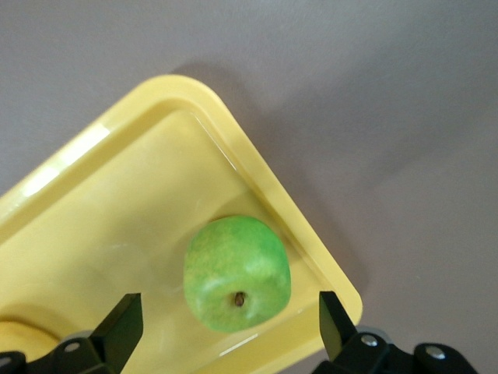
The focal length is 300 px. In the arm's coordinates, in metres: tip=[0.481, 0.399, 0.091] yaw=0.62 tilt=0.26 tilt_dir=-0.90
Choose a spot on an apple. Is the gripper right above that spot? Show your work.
Apple: at (237, 273)
Where the gripper would land: (232, 266)
Error right in the image ≈ 0.003 m
Error up in the image ≈ -0.005 m
Image right, in the arm's axes = (cos(yaw), sin(yaw)) = (cos(0.62), sin(0.62)) = (0.814, 0.581)
Image up, in the arm's axes = (-sin(yaw), cos(yaw)) = (-0.581, 0.814)
Move = error right × image right + error up × image up = 0.003 × (0.814, 0.581) + (-0.005) × (-0.581, 0.814) = (0.005, -0.002) m
Target = tip + move = (0.481, 0.399) + (0.005, -0.002) = (0.486, 0.397) m
Distance to move = √(0.005² + (-0.002)²) = 0.005 m
Lined up (within 0.02 m)? 0.005 < 0.02, so yes
